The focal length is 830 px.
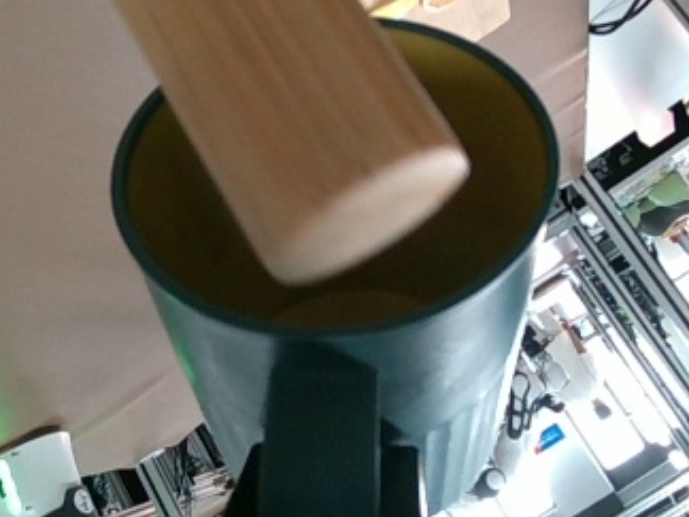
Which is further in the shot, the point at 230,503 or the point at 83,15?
the point at 83,15

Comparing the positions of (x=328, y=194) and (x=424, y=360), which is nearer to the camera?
(x=328, y=194)

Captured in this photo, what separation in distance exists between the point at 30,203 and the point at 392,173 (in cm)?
61.0

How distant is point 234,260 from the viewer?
0.591ft

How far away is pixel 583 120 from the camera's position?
137.2 cm

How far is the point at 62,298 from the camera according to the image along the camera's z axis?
849 mm

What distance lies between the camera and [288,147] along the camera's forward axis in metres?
0.091

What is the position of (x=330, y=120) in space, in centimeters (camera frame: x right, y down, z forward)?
(-0.1, -1.5, 9.1)

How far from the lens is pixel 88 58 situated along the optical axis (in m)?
0.526

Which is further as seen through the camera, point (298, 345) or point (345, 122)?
point (298, 345)

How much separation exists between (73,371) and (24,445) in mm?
215

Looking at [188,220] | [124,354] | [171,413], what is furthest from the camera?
[171,413]

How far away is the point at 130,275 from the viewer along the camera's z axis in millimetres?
892

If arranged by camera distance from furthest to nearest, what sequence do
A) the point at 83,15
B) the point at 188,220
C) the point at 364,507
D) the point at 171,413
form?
the point at 171,413 > the point at 83,15 > the point at 188,220 > the point at 364,507

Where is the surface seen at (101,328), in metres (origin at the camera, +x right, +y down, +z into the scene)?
(-0.285, 0.081, 0.987)

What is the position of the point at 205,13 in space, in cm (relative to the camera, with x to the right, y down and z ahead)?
(-1.6, -2.9, 9.5)

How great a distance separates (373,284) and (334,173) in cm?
10.7

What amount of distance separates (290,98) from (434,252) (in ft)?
0.301

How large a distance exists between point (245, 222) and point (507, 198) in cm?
7.8

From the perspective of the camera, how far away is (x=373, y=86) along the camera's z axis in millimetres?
92

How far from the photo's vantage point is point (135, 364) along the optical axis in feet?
3.947

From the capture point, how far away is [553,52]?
98.8 cm
